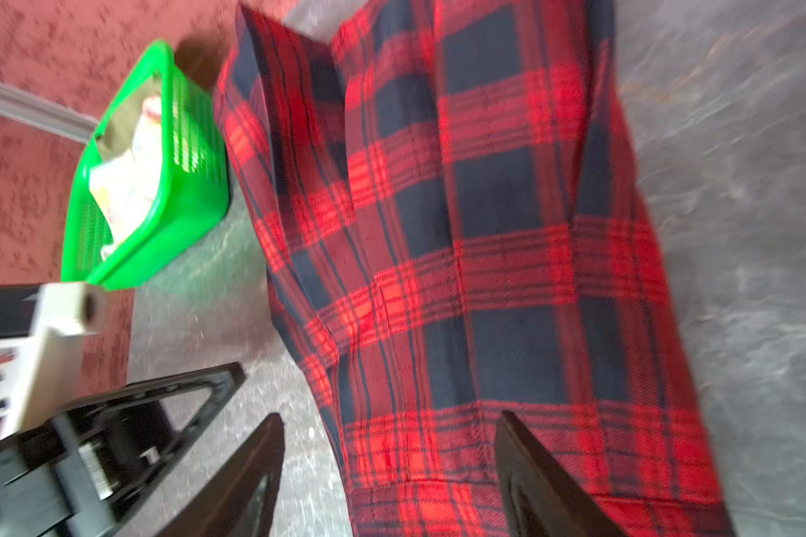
Looking through the wrist camera, the vertical separation between the gripper's forward line and the plaid cloth at [429, 146] is 55 mm up.
The straight-line distance between the gripper tips and the green perforated basket at [189, 209] is 392 mm.
Taken left-right from the claw, the plaid cloth at [429, 146] is located 30 mm to the right.
